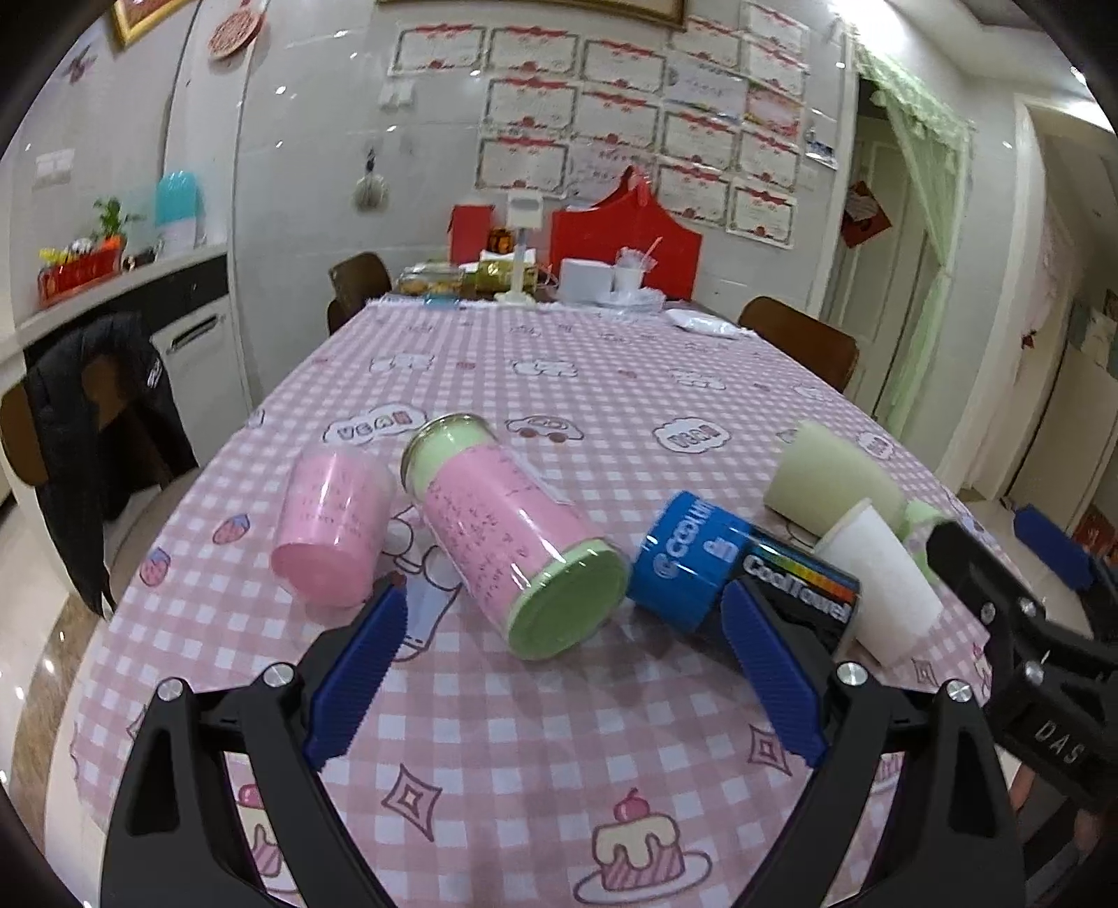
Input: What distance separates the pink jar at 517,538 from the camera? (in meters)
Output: Close to 0.174 meters.
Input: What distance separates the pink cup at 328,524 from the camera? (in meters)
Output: Close to 0.177 meters.
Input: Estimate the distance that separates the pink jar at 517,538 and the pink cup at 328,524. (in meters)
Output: That's roughly 0.090 meters.
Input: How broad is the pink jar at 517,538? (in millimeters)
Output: About 55 millimeters.
